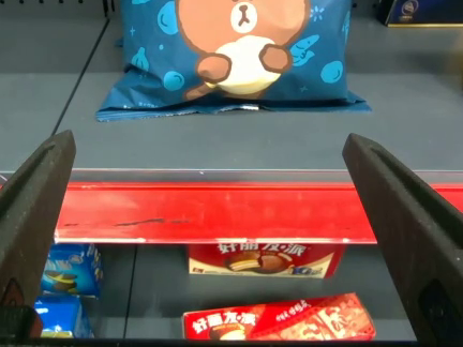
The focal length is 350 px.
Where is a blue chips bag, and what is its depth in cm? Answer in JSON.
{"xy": [233, 35], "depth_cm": 26.2}
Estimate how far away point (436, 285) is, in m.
0.077
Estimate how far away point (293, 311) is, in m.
0.476
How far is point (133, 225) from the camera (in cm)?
24.3
